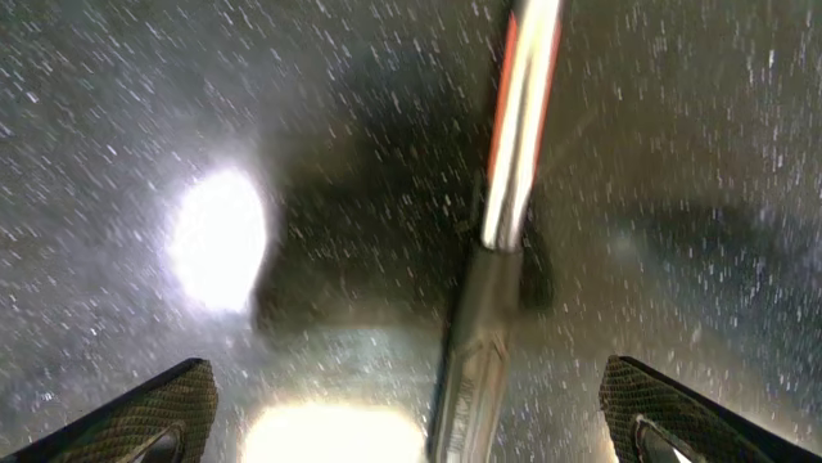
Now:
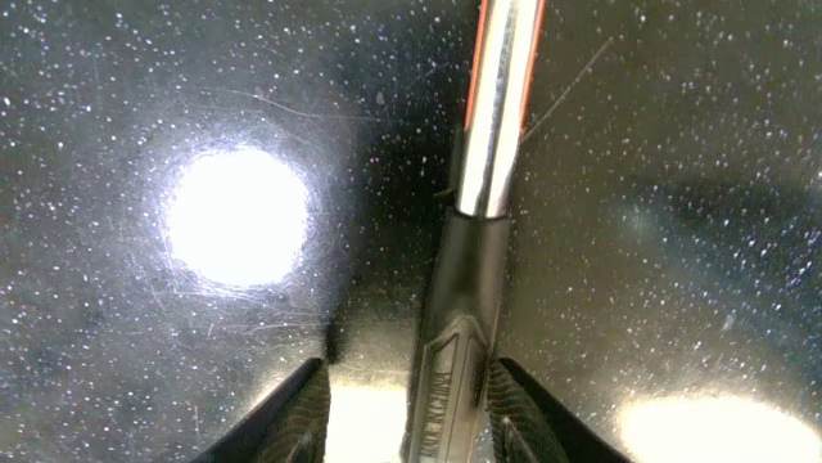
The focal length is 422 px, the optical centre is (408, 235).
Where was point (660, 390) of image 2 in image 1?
hidden
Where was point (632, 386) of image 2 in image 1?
hidden
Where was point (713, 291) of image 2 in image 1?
[682, 310]
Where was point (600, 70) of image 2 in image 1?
[588, 132]
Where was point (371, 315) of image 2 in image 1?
[398, 327]
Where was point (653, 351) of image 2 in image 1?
hidden
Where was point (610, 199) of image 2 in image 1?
[597, 234]
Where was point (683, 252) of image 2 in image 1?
[657, 278]
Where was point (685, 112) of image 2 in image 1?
[655, 165]
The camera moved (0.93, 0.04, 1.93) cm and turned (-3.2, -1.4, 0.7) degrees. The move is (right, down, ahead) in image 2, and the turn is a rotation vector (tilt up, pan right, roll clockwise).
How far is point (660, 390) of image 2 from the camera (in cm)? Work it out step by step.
Match in image 1: hidden, so can't triangulate
Estimated depth ≈ 10.7 cm
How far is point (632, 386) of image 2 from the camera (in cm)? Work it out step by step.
Match in image 1: hidden, so can't triangulate
Estimated depth ≈ 10.6 cm
